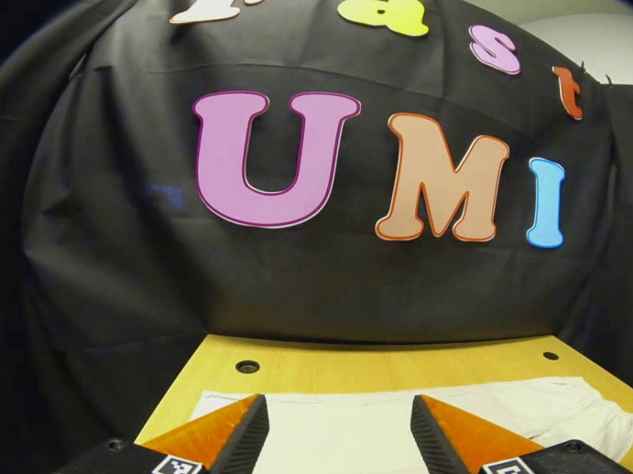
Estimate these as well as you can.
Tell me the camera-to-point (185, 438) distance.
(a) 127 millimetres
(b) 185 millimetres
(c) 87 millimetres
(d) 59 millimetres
c
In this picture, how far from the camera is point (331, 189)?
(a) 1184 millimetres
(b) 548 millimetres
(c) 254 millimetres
b
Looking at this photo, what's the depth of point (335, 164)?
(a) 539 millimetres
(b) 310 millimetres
a
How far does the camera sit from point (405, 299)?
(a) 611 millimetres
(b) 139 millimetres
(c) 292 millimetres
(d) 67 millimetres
a
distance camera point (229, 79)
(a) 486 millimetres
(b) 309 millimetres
a
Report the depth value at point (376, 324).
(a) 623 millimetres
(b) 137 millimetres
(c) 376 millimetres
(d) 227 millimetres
a
